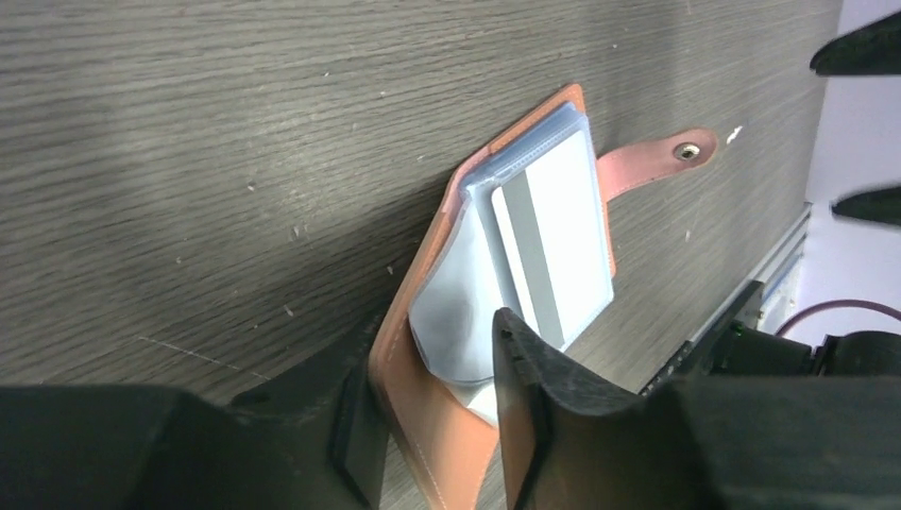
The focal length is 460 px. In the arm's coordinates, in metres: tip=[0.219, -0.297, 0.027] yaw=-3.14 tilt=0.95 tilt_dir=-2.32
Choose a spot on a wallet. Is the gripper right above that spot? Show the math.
Wallet: at (445, 438)
Where the gripper would land: (442, 312)
Gap right in the image ≈ -0.009 m
Gap up in the image ≈ -0.037 m
Image right, in the arm's axes = (cos(yaw), sin(yaw)) = (cos(-3.14), sin(-3.14)) = (-1.000, -0.002)
Image up, in the arm's axes = (-sin(yaw), cos(yaw)) = (0.002, -1.000)
Move = gap right × image right + gap up × image up = -0.009 × (-1.000, -0.002) + (-0.037) × (0.002, -1.000) = (0.009, 0.037) m
Goal = tip + move = (0.219, -0.297) + (0.009, 0.037) = (0.228, -0.260) m
Distance to move = √(0.009² + 0.037²) = 0.038 m
Lined up (within 0.02 m)? 0.038 ≥ 0.02, so no
